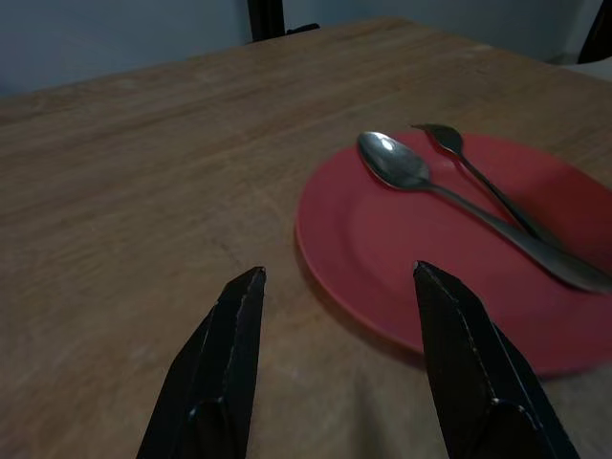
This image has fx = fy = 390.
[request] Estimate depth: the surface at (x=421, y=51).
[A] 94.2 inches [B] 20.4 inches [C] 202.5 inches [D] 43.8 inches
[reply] [B]
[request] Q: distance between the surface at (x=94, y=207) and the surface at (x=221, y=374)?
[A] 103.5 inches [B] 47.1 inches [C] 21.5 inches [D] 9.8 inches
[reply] [D]
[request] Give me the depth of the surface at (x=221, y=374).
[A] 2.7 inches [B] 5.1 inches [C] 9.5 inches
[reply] [A]
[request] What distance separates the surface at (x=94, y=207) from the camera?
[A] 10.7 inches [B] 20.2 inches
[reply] [A]
